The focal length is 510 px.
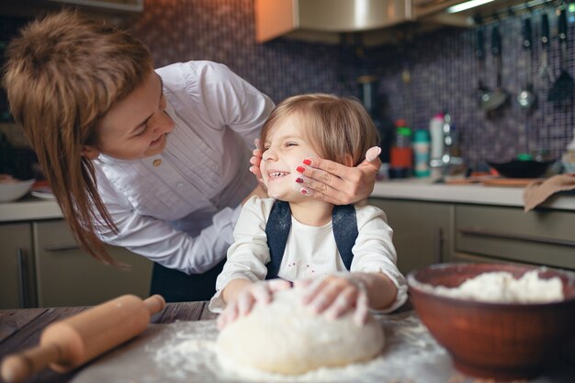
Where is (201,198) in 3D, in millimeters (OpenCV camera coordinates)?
(-223, 19, 1317)

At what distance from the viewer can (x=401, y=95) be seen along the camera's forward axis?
2.76 meters

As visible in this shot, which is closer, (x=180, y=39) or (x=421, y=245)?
(x=421, y=245)

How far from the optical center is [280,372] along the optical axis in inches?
22.5

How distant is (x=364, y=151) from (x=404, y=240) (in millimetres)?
1182

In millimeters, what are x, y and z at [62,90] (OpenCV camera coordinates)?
(-360, -161, 809)

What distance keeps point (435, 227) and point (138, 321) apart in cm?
151

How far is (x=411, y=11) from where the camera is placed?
2236 millimetres

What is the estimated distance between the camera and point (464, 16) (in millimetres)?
2281

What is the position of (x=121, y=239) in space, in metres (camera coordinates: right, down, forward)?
(-0.43, 0.12, 1.31)

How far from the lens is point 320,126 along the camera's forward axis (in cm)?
95

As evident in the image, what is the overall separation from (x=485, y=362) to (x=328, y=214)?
485mm

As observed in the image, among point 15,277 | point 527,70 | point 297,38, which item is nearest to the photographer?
point 15,277

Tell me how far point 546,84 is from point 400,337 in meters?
1.80

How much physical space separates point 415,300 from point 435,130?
6.55 ft

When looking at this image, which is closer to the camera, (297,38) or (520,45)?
(520,45)

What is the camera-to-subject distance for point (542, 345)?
20.0 inches

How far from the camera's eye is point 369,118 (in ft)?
3.33

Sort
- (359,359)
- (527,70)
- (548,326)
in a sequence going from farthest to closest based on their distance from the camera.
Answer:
1. (527,70)
2. (359,359)
3. (548,326)

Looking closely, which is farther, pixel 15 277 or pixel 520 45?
pixel 520 45

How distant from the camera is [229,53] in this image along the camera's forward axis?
2568 mm

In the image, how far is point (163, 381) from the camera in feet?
1.83

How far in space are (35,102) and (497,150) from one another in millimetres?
2006
